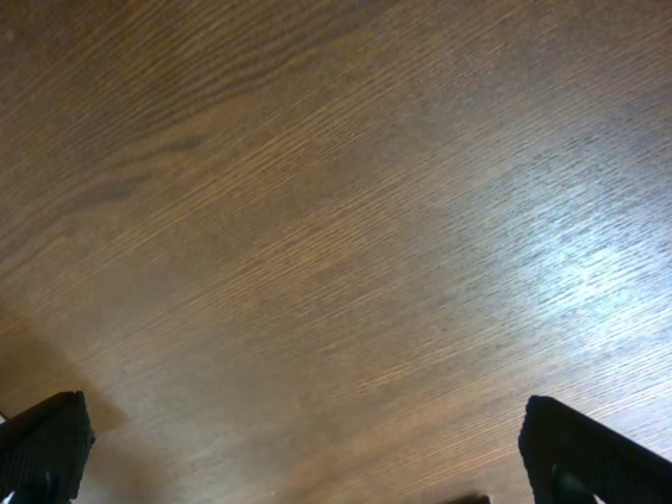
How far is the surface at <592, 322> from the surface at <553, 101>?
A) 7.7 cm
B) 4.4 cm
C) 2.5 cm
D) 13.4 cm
D
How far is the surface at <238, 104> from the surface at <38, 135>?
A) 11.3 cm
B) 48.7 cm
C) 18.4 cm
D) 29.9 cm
A
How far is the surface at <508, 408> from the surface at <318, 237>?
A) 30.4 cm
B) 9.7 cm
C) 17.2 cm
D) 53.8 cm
C
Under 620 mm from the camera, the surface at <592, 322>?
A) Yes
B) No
A
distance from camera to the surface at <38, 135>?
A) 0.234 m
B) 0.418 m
A
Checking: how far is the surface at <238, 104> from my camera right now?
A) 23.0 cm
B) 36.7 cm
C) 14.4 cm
A
